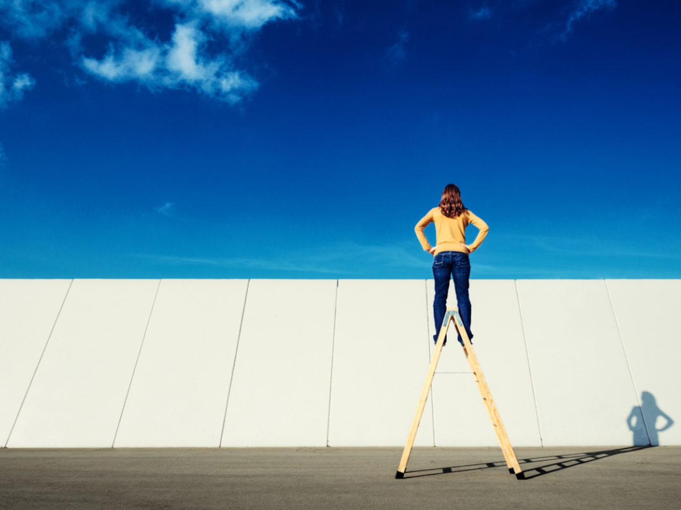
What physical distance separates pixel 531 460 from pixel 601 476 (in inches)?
39.4

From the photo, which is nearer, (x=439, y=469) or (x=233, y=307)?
(x=439, y=469)

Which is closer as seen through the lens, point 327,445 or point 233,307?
point 327,445

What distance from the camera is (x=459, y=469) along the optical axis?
326cm

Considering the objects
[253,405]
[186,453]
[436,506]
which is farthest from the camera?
[253,405]

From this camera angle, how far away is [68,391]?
566 cm

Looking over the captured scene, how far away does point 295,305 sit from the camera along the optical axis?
6267 millimetres

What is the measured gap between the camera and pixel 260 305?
6279 mm

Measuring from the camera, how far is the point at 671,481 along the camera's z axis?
2706 mm

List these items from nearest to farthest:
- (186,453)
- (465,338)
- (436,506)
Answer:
(436,506) < (465,338) < (186,453)

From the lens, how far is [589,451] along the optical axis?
479 centimetres

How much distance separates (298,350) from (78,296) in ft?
12.2

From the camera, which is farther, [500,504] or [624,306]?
[624,306]

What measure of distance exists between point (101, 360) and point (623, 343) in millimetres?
7614

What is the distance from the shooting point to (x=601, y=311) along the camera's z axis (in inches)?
239

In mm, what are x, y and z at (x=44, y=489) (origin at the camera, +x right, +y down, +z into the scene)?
(-1970, 1562, 2626)

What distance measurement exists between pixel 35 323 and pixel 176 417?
2849mm

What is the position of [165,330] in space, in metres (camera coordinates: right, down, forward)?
(-2.68, 1.16, 6.09)

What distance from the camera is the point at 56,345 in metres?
5.99

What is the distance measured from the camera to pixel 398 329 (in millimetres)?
6021

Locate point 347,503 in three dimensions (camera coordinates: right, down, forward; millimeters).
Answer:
(37, 1330, 2140)

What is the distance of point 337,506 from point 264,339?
409 cm

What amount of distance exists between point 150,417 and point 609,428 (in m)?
6.17
